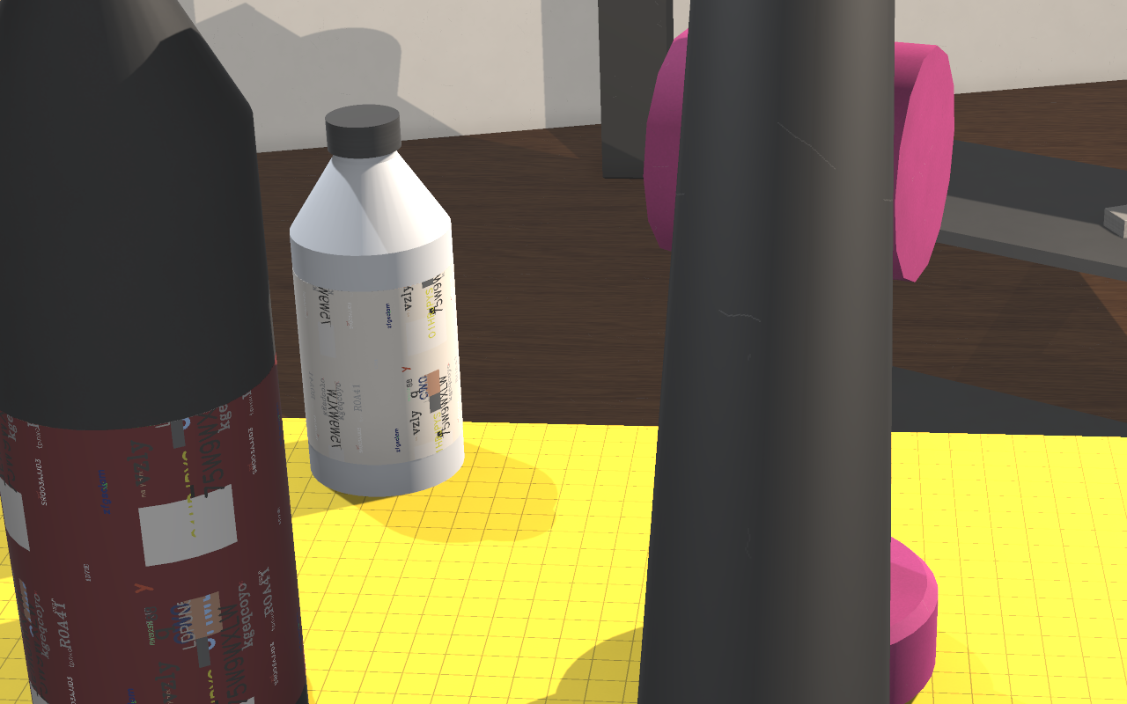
The bottle at (x=376, y=316) has a depth from the camera of 88.8cm.
The vector from the bottle at (x=376, y=316) to the spot at (x=50, y=157) has a length of 29.6cm.
From the lens, the spot at (x=305, y=645) is about 81.6cm away.
The spot at (x=276, y=459) has a depth from the camera of 67.6cm.
The scene depth at the spot at (x=1048, y=365) is 313.7cm.
Along the camera's viewing axis, the spot at (x=110, y=464) is 63.7cm out.
